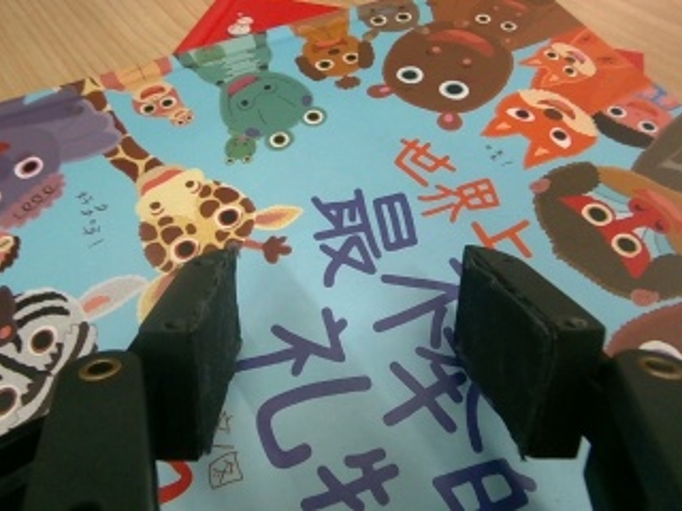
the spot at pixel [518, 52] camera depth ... 0.17 metres
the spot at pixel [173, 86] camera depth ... 0.16 metres
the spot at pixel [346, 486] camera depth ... 0.09 metres
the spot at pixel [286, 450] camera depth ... 0.10 metres
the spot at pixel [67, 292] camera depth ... 0.12 metres
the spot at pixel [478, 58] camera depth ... 0.16 metres
